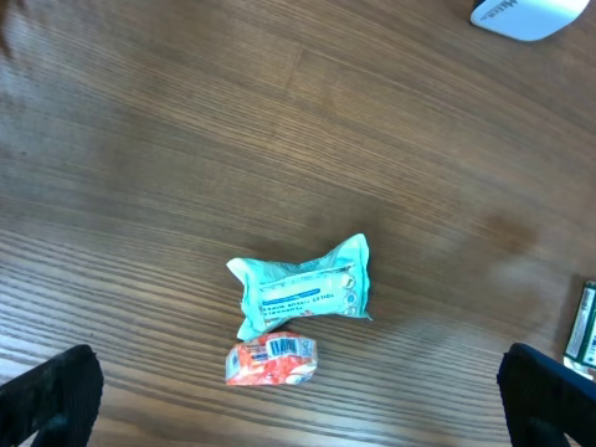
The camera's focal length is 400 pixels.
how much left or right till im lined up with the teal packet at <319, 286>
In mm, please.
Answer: About 14 millimeters to the right, I think.
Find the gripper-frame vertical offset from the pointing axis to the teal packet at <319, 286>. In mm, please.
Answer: It's 122 millimeters down.
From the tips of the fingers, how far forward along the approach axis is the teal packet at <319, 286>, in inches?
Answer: Around 8.2 inches to go.
